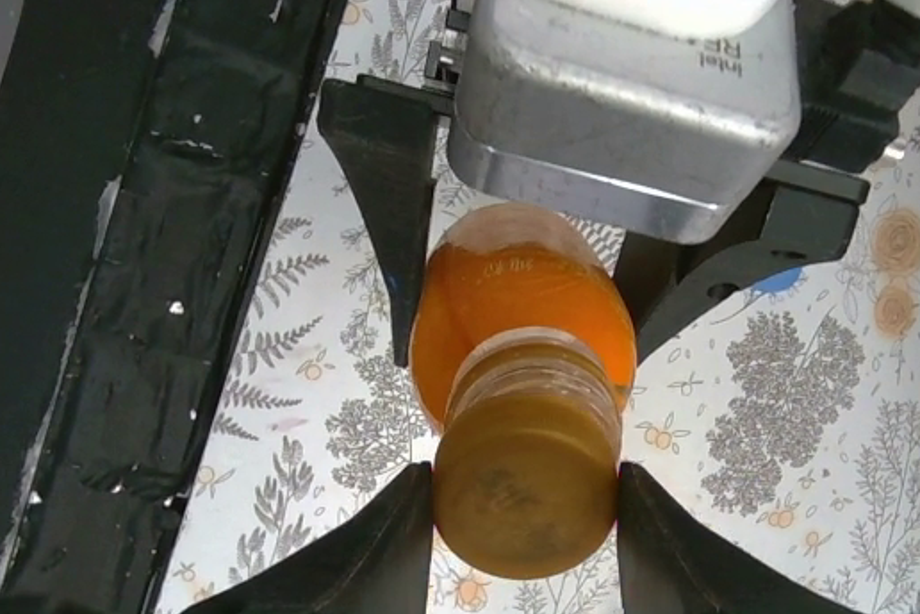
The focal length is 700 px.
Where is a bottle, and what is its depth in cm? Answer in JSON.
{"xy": [523, 341], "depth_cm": 16.0}
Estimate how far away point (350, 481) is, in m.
0.362
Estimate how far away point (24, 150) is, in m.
0.311
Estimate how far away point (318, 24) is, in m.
0.335
